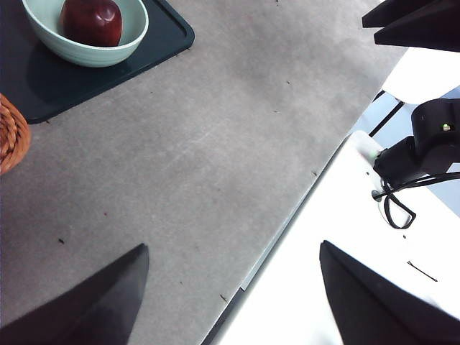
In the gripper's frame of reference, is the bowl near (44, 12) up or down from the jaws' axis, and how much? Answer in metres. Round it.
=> Up 0.11 metres
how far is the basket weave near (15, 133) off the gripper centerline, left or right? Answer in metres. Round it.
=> Left 0.17 metres
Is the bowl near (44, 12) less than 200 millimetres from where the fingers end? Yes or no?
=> No
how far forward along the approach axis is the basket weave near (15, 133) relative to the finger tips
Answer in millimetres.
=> 138 millimetres
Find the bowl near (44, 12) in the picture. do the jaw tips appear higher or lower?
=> Lower
